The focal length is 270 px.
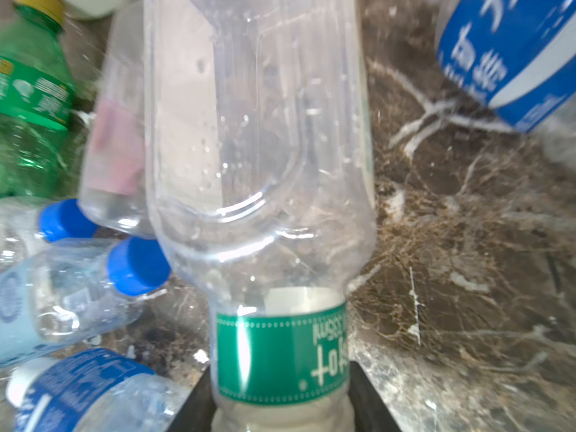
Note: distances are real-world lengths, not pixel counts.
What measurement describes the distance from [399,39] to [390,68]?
15mm

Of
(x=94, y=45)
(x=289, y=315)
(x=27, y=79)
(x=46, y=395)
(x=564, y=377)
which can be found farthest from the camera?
(x=94, y=45)

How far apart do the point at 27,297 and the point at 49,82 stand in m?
0.159

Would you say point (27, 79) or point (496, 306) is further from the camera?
point (27, 79)

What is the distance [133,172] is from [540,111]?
16.9cm

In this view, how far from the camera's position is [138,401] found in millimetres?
141

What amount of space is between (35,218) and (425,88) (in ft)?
0.860

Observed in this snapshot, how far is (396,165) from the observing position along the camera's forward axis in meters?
0.142

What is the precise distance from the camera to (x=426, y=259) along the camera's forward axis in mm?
133

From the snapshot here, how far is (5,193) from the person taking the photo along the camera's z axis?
7.98 inches

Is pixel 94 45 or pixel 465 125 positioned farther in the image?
pixel 94 45

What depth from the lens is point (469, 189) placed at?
130 mm

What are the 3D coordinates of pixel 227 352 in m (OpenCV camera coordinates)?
(-0.015, 0.031, 0.065)

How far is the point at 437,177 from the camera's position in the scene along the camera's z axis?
0.442ft

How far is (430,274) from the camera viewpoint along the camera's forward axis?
0.131m

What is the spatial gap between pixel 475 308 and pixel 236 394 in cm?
11.5

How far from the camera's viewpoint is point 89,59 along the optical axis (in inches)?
9.62

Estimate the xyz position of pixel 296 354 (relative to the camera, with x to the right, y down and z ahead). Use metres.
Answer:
(0.002, 0.030, 0.062)

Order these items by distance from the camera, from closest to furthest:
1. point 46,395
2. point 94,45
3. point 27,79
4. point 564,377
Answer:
1. point 564,377
2. point 46,395
3. point 27,79
4. point 94,45

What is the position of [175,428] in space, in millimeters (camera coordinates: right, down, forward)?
(-27, 48, 63)

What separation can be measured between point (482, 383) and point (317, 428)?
0.333ft

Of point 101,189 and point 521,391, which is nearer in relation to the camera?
point 521,391

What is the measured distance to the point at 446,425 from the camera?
12.3cm
